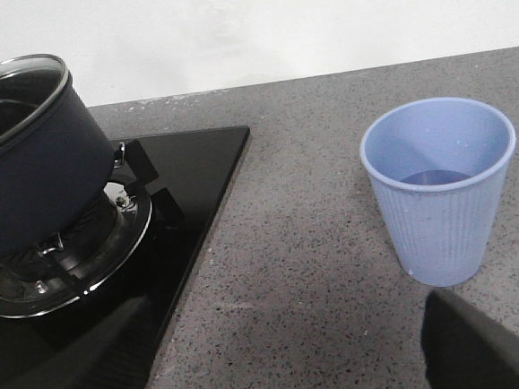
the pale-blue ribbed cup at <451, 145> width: 7.6 cm.
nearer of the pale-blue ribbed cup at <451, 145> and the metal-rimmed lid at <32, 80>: The pale-blue ribbed cup.
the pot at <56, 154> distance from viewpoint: 32.2 cm.
